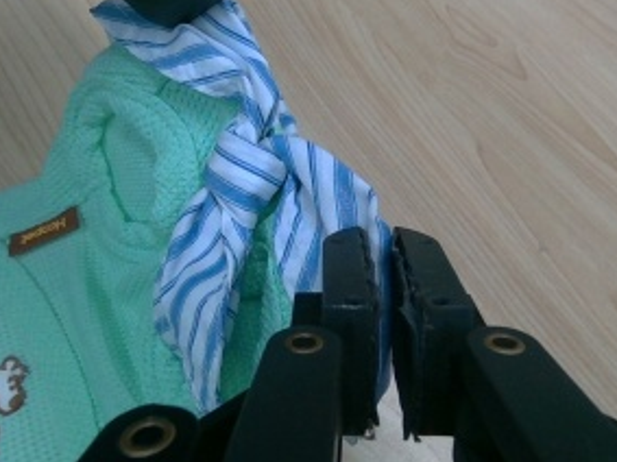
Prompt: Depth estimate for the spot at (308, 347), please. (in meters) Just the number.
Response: 0.070

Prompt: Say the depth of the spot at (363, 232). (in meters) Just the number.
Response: 0.091

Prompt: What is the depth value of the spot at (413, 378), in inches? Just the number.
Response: 3.0

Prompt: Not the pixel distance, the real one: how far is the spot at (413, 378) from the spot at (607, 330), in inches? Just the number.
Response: 6.2

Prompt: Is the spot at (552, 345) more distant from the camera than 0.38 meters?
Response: no

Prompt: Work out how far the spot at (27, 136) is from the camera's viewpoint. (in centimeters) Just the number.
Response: 22.6

